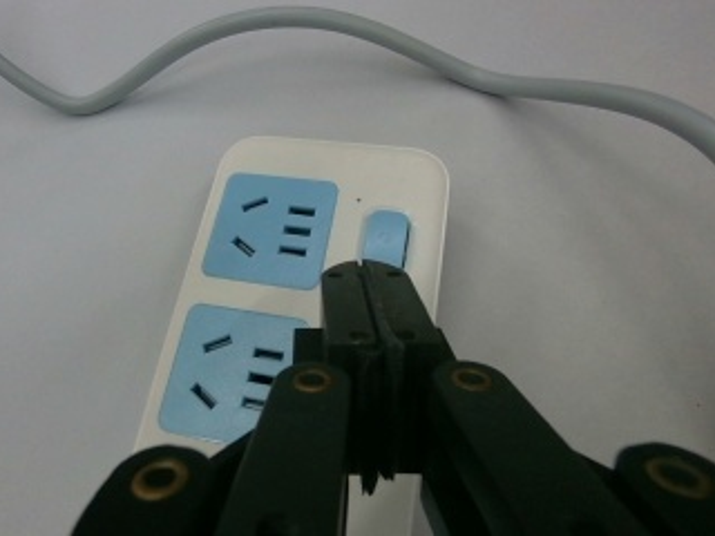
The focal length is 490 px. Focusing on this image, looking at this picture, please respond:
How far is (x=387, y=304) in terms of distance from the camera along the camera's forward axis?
0.294 ft

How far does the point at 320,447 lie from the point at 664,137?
0.582 ft

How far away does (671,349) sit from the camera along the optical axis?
0.150 m

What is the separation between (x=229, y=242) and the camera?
0.453 feet

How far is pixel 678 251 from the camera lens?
162mm

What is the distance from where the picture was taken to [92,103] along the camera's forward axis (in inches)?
7.74

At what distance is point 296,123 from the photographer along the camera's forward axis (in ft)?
0.625

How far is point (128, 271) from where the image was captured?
0.559ft

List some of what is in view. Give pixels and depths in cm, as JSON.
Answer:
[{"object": "blue switch", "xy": [387, 235], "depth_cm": 13.7}, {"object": "white power strip", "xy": [296, 293], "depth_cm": 13.1}, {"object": "sockets", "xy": [271, 231], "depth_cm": 13.9}]

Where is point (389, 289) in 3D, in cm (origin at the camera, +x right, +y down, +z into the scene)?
(0.6, 0.4, 9.5)

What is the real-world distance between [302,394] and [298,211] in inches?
3.24

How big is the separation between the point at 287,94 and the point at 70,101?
0.303 ft

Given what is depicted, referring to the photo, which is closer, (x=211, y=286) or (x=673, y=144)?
(x=211, y=286)

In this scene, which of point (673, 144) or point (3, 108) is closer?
point (673, 144)

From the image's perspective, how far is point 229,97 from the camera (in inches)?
7.80

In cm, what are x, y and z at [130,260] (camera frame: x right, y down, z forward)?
(-8.3, -0.3, 17.2)

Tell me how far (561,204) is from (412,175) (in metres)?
0.059

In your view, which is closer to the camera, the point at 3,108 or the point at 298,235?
the point at 298,235
